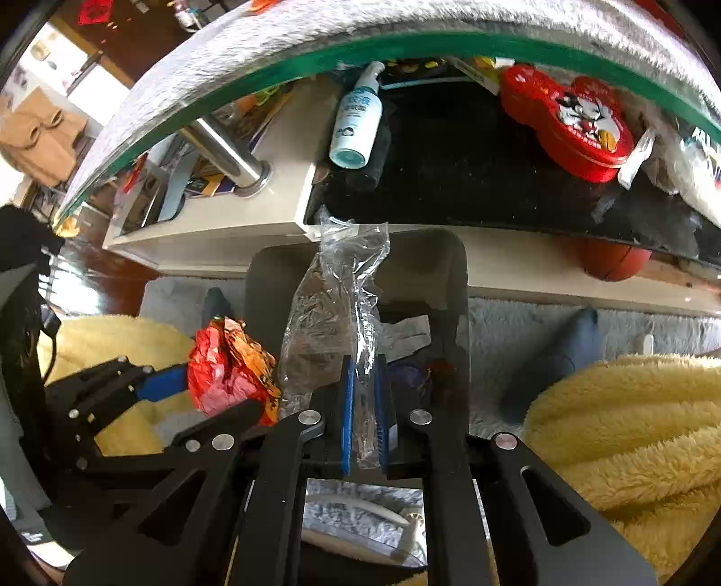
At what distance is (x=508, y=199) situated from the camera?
21.0cm

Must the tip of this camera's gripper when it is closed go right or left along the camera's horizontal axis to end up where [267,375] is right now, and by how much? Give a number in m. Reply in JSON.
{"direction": "left", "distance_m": 0.054}

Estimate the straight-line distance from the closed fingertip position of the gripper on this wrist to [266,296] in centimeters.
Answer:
13.8

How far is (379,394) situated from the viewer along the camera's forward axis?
9.3 cm

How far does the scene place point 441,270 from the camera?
0.193 m

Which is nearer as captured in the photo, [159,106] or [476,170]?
[159,106]

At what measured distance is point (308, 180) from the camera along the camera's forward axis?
0.885ft

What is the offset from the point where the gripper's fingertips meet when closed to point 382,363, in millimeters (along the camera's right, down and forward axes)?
(8, -9, -20)

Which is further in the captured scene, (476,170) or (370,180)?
(370,180)

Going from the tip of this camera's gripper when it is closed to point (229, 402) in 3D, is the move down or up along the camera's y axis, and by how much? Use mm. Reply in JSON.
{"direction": "down", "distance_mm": 22}

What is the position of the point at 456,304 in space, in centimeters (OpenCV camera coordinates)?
(6.7, 0.5, 18.4)

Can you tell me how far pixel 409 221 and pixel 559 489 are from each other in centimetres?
22.4

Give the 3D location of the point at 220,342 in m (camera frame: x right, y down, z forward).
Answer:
(-0.081, 0.027, 0.144)

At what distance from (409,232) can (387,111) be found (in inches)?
7.09

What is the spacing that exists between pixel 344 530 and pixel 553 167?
0.596 metres

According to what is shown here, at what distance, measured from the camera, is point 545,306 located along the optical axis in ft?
1.160

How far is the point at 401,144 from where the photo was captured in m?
0.256

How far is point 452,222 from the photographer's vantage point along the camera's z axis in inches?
8.78

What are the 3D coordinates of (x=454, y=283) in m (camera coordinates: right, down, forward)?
(0.066, -0.009, 0.188)

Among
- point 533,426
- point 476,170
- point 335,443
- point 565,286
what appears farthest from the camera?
point 565,286

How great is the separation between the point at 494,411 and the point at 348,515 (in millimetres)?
297

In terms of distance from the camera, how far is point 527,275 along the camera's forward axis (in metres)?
0.331

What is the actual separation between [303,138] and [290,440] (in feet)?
1.047

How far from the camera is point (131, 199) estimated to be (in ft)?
1.315

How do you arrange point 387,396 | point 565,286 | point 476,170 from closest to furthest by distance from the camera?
point 387,396, point 476,170, point 565,286

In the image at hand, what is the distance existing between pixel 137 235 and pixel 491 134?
0.547 m
